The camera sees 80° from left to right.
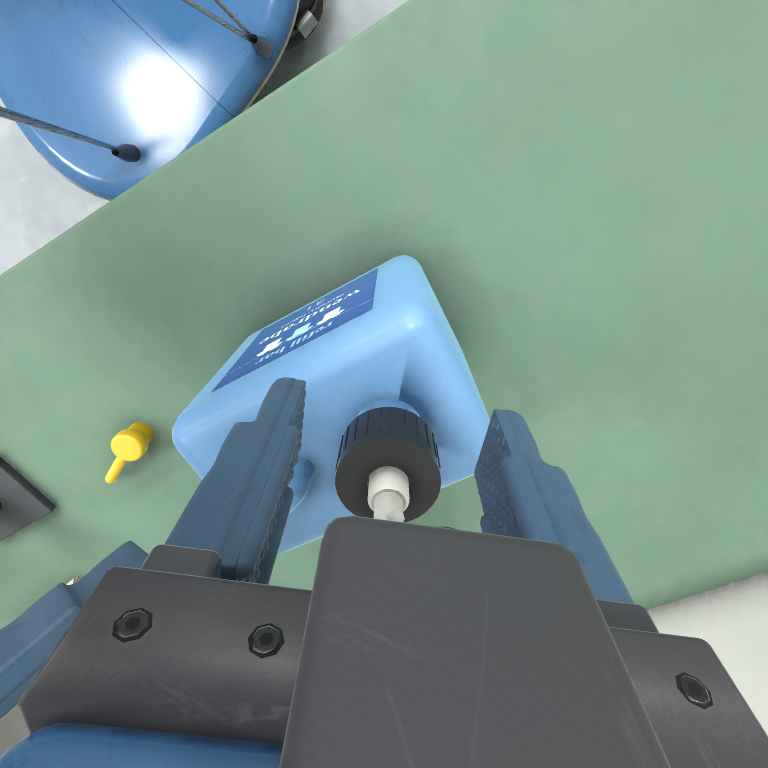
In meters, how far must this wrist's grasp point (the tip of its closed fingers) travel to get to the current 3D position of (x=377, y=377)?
0.08

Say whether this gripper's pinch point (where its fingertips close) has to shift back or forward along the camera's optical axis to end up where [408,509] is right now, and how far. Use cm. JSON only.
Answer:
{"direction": "forward", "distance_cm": 5.3}

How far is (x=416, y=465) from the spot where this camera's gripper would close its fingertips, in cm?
4.9

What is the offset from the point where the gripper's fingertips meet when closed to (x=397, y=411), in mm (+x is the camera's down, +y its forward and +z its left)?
(-2, 60, -3)

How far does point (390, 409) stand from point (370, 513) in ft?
0.16

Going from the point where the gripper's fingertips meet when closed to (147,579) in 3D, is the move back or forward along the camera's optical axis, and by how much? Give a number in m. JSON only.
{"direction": "back", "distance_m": 0.091}

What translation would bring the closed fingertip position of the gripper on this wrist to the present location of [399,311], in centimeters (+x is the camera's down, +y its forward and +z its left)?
(-5.2, 7.0, -0.4)

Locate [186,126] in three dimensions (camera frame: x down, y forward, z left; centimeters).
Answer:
(-42.7, 75.1, 32.7)

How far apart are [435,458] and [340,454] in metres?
0.04

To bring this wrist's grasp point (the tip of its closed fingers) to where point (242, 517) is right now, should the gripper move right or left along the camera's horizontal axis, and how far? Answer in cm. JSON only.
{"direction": "left", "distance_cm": 3.3}

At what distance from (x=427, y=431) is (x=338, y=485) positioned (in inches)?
1.91

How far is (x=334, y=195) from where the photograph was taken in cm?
35.7

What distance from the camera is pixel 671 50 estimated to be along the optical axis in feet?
1.03

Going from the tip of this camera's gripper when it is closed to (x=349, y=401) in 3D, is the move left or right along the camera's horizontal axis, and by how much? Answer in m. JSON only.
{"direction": "left", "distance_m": 0.022}

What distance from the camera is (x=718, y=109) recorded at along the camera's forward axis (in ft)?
1.08

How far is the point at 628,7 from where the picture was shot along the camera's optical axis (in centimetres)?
30.5

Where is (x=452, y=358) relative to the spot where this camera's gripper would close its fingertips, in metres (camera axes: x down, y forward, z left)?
(-0.029, 0.081, -0.032)

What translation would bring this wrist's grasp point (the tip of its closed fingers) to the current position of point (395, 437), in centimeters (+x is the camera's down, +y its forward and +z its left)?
(0.8, 3.8, -0.1)

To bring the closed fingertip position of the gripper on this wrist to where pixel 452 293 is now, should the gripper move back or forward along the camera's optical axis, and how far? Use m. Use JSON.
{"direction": "forward", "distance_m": 0.231}

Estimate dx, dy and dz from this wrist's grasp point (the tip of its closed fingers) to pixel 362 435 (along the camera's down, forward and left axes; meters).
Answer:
(0.008, 0.045, 0.013)
